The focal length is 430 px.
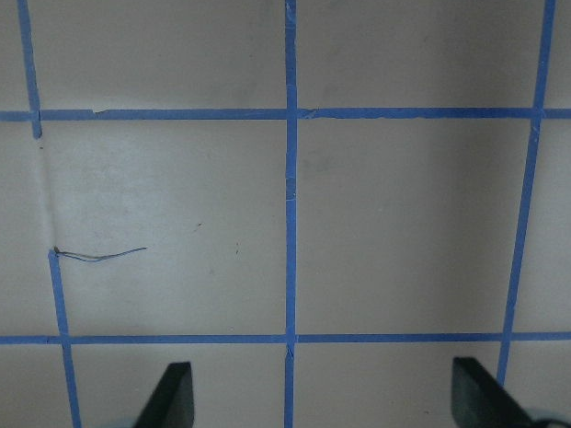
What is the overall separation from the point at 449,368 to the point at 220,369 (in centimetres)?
25.8

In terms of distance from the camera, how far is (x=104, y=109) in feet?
1.349

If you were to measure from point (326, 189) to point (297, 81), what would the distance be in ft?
0.355

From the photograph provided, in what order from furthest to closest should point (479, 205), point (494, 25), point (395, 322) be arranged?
point (395, 322), point (479, 205), point (494, 25)

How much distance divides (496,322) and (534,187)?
15.2cm

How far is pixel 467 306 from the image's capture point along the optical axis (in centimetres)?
46.3

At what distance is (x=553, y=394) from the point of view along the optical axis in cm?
49.0

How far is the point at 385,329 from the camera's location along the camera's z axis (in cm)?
46.9

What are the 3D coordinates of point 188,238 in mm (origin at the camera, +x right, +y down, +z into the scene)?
(-101, 26, 443)

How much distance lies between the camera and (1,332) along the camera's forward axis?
1.530ft

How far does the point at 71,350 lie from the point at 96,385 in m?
0.050

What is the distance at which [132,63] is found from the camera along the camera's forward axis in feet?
1.317

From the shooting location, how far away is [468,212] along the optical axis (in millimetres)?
438

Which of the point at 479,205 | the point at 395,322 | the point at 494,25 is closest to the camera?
the point at 494,25

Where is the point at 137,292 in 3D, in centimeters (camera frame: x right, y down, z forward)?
(-15.8, 8.3, 45.6)

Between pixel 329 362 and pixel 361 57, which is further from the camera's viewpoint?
pixel 329 362

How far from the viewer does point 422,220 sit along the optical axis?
0.440 meters

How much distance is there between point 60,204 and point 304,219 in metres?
0.248

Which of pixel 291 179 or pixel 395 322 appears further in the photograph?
pixel 395 322

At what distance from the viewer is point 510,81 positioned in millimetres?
408

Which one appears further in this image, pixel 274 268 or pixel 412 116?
pixel 274 268

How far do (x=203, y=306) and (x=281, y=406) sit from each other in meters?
0.151

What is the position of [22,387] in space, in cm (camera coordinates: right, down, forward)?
(-29.8, 19.6, 48.3)
